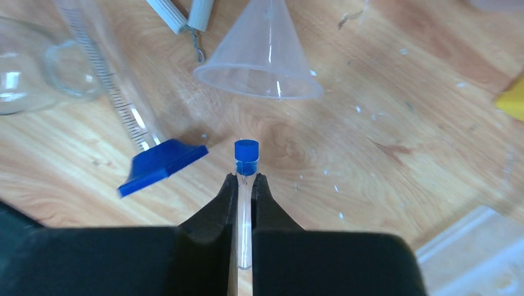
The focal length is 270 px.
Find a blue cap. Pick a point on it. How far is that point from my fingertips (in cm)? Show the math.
Where the fingertips would meet: at (248, 181), depth ≈ 14.9 cm
Blue cap: at (246, 146), depth ≈ 13.4 cm
Ahead = object depth - fingertip depth = 13.4 - 14.9 = -1.5 cm
Right of the fingertips ≈ -0.1 cm
Down from the fingertips ≈ -1.9 cm
Distance = √(ahead² + right² + down²) = √((-1.5)² + (-0.1)² + (-1.9)²) = 2.4 cm
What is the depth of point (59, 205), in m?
0.204
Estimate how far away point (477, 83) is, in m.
0.153
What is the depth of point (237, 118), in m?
0.172
